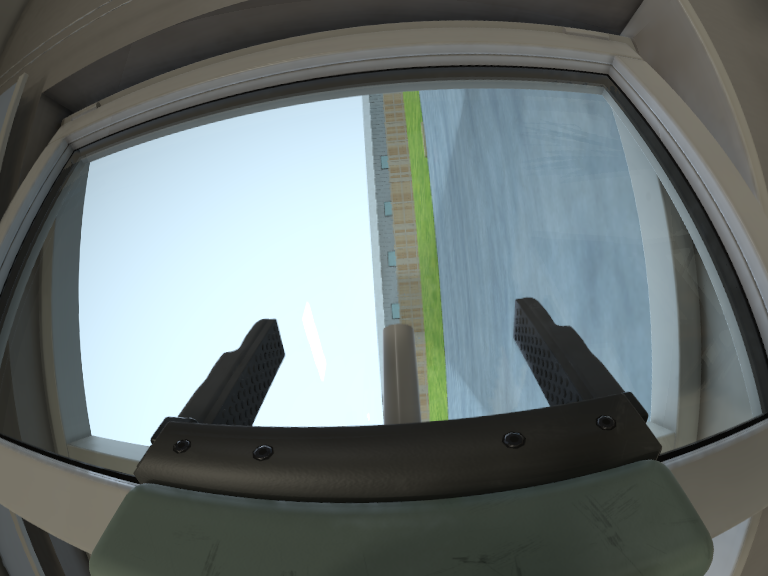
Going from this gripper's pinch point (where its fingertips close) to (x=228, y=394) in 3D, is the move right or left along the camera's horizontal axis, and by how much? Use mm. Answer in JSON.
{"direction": "left", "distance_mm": 56}

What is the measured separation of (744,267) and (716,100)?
25.0cm

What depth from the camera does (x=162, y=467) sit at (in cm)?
6.3

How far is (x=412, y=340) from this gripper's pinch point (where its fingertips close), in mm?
11

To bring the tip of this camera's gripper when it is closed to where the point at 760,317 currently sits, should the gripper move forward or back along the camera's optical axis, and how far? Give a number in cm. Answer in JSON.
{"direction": "forward", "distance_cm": 5.3}

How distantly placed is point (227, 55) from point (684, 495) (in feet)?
2.22

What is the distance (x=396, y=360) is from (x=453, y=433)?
9.2 centimetres

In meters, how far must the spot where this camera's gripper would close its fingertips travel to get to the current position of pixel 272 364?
0.06

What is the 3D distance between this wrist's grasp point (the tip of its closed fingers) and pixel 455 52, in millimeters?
428

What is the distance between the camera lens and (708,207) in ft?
0.92

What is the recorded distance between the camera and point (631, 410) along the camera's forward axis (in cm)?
6.5

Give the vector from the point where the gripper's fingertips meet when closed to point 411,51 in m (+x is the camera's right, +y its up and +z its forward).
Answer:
(0.031, 0.329, 0.255)

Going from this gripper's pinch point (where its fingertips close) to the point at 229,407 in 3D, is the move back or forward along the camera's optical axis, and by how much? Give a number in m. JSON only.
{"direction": "back", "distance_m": 0.054}

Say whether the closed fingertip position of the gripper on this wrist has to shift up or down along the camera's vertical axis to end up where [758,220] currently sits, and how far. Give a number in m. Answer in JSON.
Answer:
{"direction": "up", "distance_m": 0.086}

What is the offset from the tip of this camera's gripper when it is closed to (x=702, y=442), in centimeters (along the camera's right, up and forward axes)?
(23.2, -9.7, 2.3)

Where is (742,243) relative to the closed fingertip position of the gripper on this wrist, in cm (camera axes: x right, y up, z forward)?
(34.0, 6.1, 7.3)

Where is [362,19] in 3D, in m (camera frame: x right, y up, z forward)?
(-0.034, 0.431, 0.485)

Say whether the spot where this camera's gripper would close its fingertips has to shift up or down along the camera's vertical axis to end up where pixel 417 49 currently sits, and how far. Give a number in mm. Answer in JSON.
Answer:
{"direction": "up", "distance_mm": 331}

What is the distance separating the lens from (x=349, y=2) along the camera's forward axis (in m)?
0.44

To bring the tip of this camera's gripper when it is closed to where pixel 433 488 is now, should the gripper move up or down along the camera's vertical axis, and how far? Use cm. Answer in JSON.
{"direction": "down", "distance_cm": 1.6}
